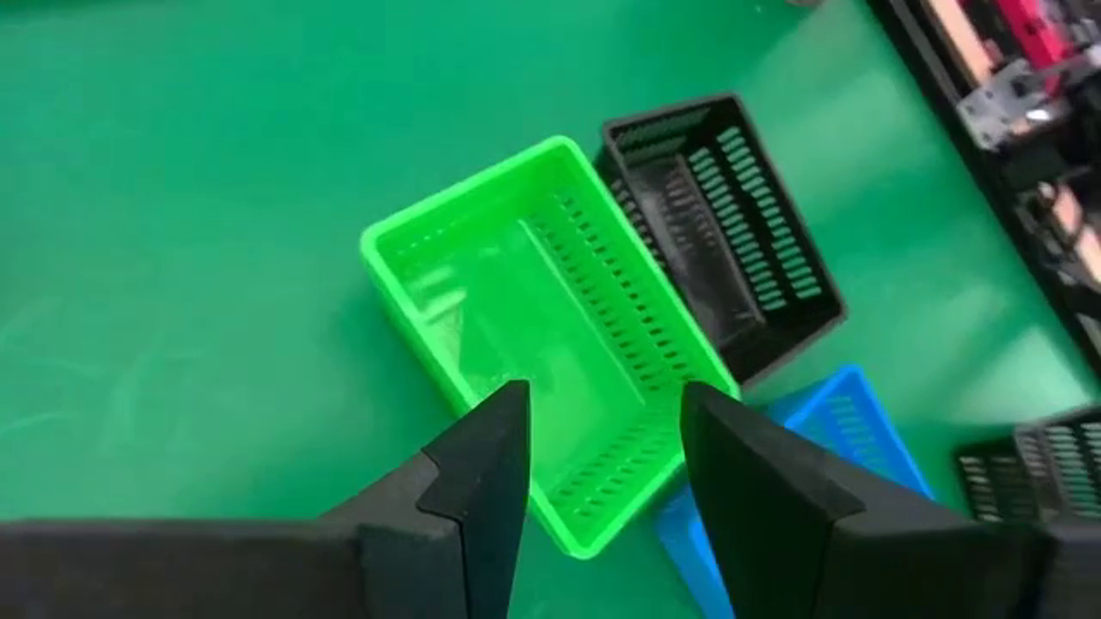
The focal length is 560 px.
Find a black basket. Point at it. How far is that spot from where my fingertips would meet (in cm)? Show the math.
Where the fingertips would meet: pixel (606, 411), depth ≈ 11.0 cm
Black basket: pixel (685, 171), depth ≈ 36.9 cm
Forward = object depth − fingertip depth = 36.9 − 11.0 = 25.9 cm
Right of the fingertips ≈ 7.6 cm
Down from the fingertips ≈ -11.4 cm
Straight-line distance = √(forward² + right² + down²) = √(25.9² + 7.6² + (-11.4)²) = 29.3 cm
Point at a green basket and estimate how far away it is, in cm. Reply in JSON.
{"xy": [528, 294], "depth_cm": 29.6}
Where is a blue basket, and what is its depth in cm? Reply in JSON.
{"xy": [831, 413], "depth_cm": 33.6}
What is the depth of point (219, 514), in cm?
22.1
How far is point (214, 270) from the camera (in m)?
0.242
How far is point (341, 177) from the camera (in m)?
0.276
